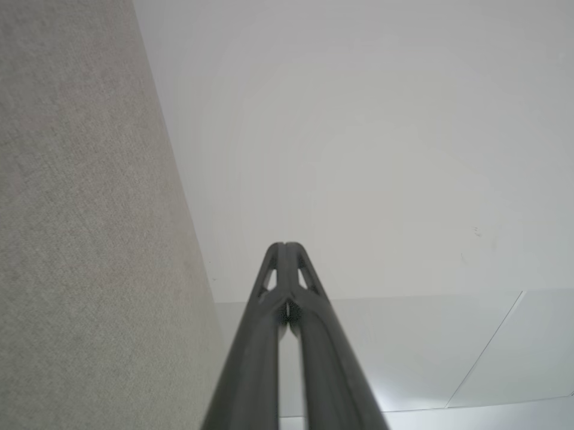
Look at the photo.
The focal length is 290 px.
Which one is more distant from the lens: the surface at x=3, y=131 or the surface at x=126, y=254?
the surface at x=126, y=254
For the log: distance between the surface at x=3, y=131 and the surface at x=126, y=254, in cm?
13.7 cm
Okay, the surface at x=127, y=146 versus the surface at x=102, y=232: which one's closer to the camera?
the surface at x=102, y=232
Out of the surface at x=128, y=378 and the surface at x=202, y=395, which is closer in?
the surface at x=128, y=378
the camera and the surface at x=15, y=369 more than 6 cm apart?
yes
Determine the distance from the surface at x=15, y=369 to the surface at x=202, y=395. (in cm)
35.6 cm
